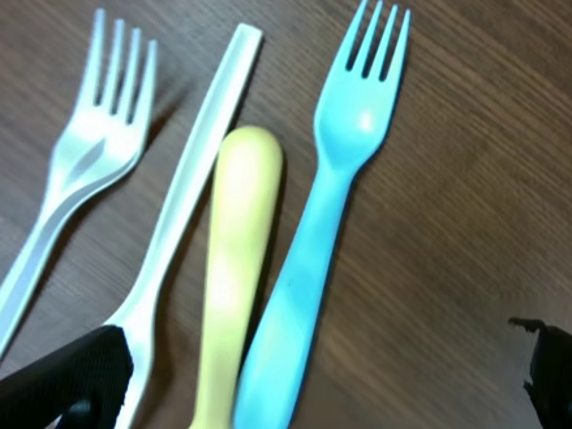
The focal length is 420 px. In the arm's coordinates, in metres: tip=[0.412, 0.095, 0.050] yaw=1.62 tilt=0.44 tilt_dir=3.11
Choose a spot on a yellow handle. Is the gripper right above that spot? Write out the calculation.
Yellow handle: at (235, 261)
Going straight down, the gripper lands at: (325, 291)
Gap right in the image ≈ -0.032 m
Gap up in the image ≈ 0.011 m
Image right, in the arm's axes = (cos(yaw), sin(yaw)) = (cos(1.62), sin(1.62)) = (-0.049, 0.999)
Image up, in the arm's axes = (-sin(yaw), cos(yaw)) = (-0.999, -0.049)
Move = gap right × image right + gap up × image up = -0.032 × (-0.049, 0.999) + 0.011 × (-0.999, -0.049) = (-0.009, -0.033) m
Goal = tip + move = (0.412, 0.095) + (-0.009, -0.033) = (0.403, 0.062) m
Distance to move = √((-0.009)² + (-0.033)²) = 0.034 m
Lined up (within 0.02 m)? 0.034 ≥ 0.02, so no
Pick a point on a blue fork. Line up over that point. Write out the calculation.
Blue fork: at (321, 209)
Going straight down, the gripper lands at: (325, 291)
Gap right in the image ≈ -0.002 m
Gap up in the image ≈ 0.029 m
Image right, in the arm's axes = (cos(yaw), sin(yaw)) = (cos(1.62), sin(1.62)) = (-0.049, 0.999)
Image up, in the arm's axes = (-sin(yaw), cos(yaw)) = (-0.999, -0.049)
Move = gap right × image right + gap up × image up = -0.002 × (-0.049, 0.999) + 0.029 × (-0.999, -0.049) = (-0.029, -0.003) m
Goal = tip + move = (0.412, 0.095) + (-0.029, -0.003) = (0.383, 0.092) m
Distance to move = √((-0.029)² + (-0.003)²) = 0.029 m
Lined up before the move (within 0.02 m)? 0.029 ≥ 0.02, so no
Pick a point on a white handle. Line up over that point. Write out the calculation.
White handle: at (197, 184)
Going straight down, the gripper lands at: (325, 291)
Gap right in the image ≈ -0.045 m
Gap up in the image ≈ 0.037 m
Image right, in the arm's axes = (cos(yaw), sin(yaw)) = (cos(1.62), sin(1.62)) = (-0.049, 0.999)
Image up, in the arm's axes = (-sin(yaw), cos(yaw)) = (-0.999, -0.049)
Move = gap right × image right + gap up × image up = -0.045 × (-0.049, 0.999) + 0.037 × (-0.999, -0.049) = (-0.035, -0.047) m
Goal = tip + move = (0.412, 0.095) + (-0.035, -0.047) = (0.377, 0.048) m
Distance to move = √((-0.035)² + (-0.047)²) = 0.059 m
Lined up before the move (within 0.02 m)? 0.059 ≥ 0.02, so no
